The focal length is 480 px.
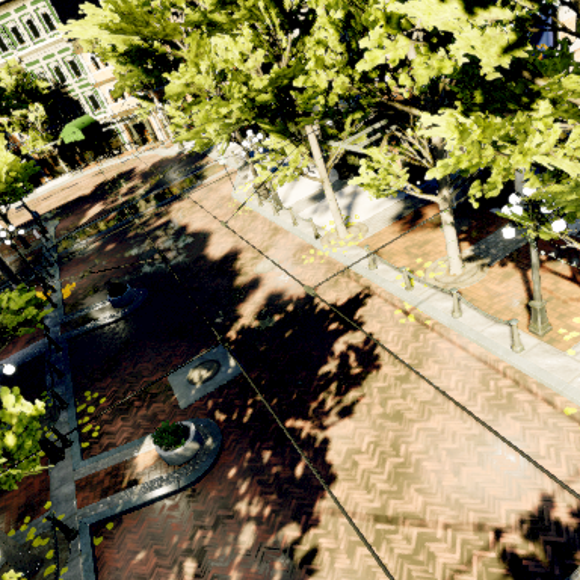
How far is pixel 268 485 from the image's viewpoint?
10285mm

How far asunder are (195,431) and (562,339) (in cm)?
880

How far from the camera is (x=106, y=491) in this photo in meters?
11.8

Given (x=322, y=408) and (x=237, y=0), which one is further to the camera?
(x=237, y=0)

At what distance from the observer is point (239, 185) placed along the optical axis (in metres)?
28.1

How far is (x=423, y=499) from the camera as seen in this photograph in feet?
28.6

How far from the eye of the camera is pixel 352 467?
9872 mm

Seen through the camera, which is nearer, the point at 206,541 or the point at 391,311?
the point at 206,541

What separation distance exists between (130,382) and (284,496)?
764cm

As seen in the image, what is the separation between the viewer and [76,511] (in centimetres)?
1155

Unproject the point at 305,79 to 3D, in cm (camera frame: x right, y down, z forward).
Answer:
(38, -445, 1065)

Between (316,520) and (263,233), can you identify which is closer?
(316,520)

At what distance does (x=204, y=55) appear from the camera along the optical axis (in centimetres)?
2084

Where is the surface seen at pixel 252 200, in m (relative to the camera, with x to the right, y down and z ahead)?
(-1.80, -4.49, 25.23)

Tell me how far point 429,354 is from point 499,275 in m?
3.36

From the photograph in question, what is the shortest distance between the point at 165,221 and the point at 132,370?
13496 millimetres

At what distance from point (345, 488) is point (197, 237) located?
55.3 ft

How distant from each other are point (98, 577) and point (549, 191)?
36.1ft

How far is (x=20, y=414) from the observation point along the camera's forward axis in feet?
28.8

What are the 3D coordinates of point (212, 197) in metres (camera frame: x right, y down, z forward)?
(-4.36, -5.21, 28.52)

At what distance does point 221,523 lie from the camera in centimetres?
992

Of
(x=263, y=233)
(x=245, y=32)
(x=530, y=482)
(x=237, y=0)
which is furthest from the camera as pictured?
(x=263, y=233)

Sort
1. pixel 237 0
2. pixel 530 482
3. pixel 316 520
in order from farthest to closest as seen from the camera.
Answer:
1. pixel 237 0
2. pixel 316 520
3. pixel 530 482
